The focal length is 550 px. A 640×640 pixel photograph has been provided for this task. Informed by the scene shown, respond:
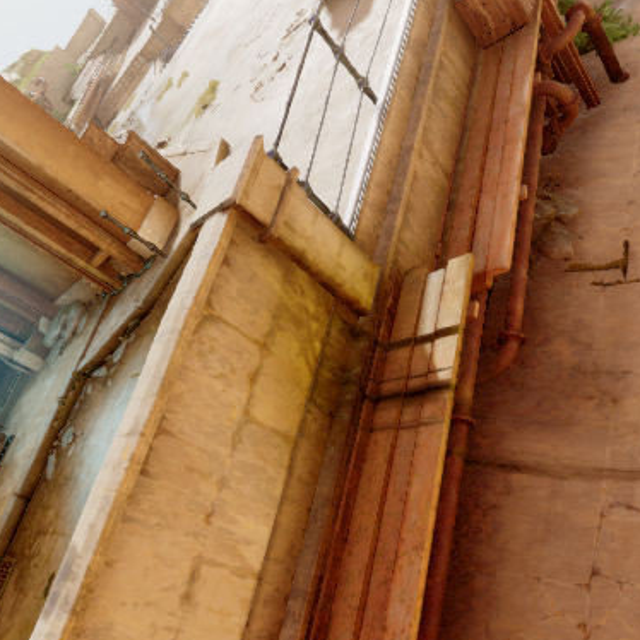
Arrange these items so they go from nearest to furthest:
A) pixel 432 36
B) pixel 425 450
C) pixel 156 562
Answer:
pixel 156 562 < pixel 425 450 < pixel 432 36

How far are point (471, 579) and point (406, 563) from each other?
1.31 m

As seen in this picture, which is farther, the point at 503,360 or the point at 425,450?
the point at 503,360

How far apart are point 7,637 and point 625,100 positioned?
994cm

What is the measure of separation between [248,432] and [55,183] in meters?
5.55

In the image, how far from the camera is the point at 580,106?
8.16 metres

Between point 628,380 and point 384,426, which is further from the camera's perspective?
point 628,380

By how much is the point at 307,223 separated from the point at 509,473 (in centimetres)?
272

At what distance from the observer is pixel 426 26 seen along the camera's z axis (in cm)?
661

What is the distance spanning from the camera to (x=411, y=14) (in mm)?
6443

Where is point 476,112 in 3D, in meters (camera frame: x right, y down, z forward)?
(1.68, -2.19, 6.51)

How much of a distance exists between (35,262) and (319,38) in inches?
220

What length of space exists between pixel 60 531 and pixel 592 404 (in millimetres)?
5713

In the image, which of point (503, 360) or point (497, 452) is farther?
point (503, 360)

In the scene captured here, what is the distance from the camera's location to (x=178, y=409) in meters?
3.20

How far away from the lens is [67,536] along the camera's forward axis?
5.62 m

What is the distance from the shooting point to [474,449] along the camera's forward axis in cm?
494

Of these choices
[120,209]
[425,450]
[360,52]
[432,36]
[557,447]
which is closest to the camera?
[425,450]

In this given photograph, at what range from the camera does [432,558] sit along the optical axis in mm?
4304

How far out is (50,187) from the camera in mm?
7491

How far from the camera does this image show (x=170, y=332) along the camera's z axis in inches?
131

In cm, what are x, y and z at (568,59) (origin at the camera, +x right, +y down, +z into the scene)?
(307, -315, 760)

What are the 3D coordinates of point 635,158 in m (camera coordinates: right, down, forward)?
(3.66, -1.81, 6.99)
